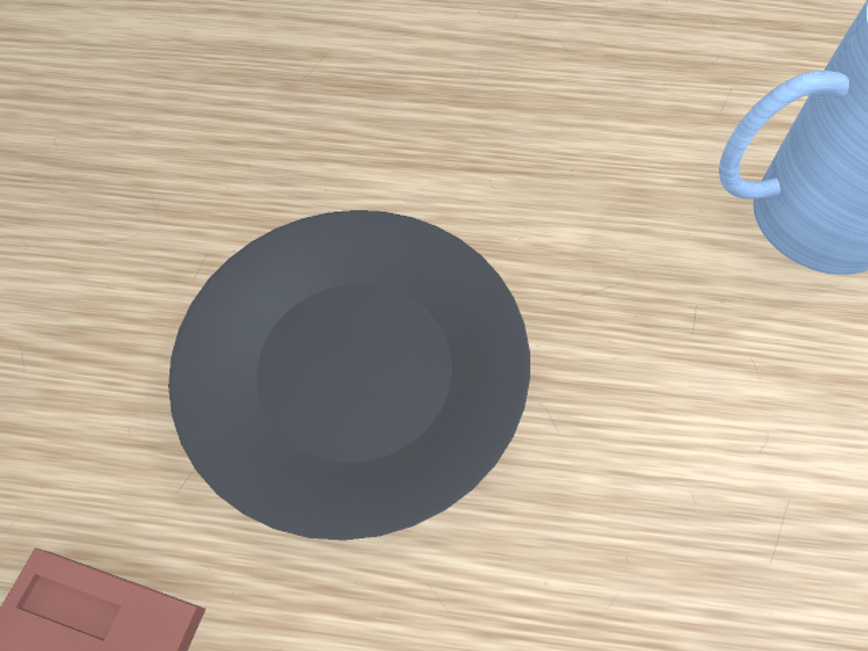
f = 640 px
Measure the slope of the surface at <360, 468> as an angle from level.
23 deg
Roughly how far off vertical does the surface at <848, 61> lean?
2 deg
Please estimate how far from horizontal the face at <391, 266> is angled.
24 deg
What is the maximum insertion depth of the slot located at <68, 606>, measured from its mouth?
5 mm
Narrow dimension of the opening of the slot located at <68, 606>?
14 mm
